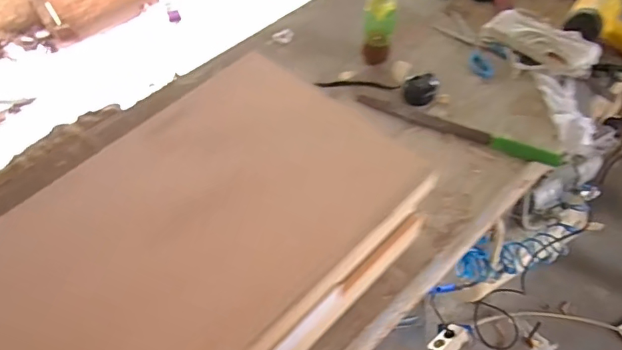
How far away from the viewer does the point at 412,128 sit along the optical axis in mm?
816

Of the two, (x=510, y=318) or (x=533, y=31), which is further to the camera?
(x=510, y=318)

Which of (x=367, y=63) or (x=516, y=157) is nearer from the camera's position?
(x=516, y=157)

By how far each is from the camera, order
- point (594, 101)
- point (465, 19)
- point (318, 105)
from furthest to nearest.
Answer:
point (465, 19) → point (594, 101) → point (318, 105)

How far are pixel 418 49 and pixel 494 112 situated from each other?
0.212 meters

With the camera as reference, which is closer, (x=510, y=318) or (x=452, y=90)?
(x=452, y=90)

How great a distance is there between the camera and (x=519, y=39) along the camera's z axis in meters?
0.916

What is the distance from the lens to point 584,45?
2.786ft

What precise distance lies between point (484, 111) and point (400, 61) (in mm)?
199

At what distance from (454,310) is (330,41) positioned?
92.9 centimetres

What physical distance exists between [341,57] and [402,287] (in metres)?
0.502

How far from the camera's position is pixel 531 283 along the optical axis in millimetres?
1460

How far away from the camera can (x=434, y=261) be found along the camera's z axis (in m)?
0.673

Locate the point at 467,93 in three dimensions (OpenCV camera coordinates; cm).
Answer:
(29.5, -15.3, 87.8)

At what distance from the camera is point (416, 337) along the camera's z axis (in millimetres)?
1049

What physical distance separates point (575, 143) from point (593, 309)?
0.873 m

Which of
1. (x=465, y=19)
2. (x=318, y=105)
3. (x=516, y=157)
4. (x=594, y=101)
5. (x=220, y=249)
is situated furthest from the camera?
(x=465, y=19)

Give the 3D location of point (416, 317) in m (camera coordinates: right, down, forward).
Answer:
(0.249, 0.338, 1.074)

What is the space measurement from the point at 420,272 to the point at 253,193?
0.284m

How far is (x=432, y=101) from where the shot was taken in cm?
87.4

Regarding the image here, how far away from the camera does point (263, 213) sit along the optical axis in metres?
0.528

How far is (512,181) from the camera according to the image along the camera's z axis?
76.0 centimetres

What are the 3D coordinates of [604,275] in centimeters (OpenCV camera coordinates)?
(94.1, 32.5, 147.1)
